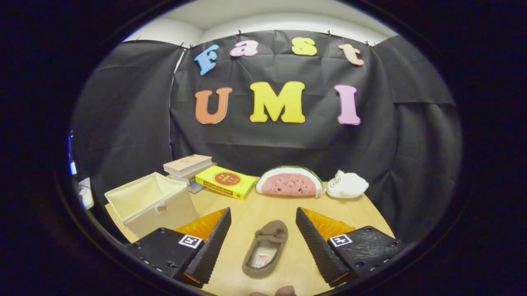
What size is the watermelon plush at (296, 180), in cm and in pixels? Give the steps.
True size ≈ 28.1 cm
Edges: (259, 178), (322, 182)
Size in the image = sqrt((322 - 259)^2 + (182 - 178)^2) = 63 px
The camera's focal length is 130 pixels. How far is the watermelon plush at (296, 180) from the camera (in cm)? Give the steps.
Depth = focal length * true size / size in the image = 130 * 28.1 / 63 = 58.0 cm
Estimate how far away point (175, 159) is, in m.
1.055
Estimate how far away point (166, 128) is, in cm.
92.6
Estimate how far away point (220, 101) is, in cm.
86.6
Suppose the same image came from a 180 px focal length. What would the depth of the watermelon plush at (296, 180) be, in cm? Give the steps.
Depth = focal length * true size / size in the image = 180 * 28.1 / 63 = 80.3 cm
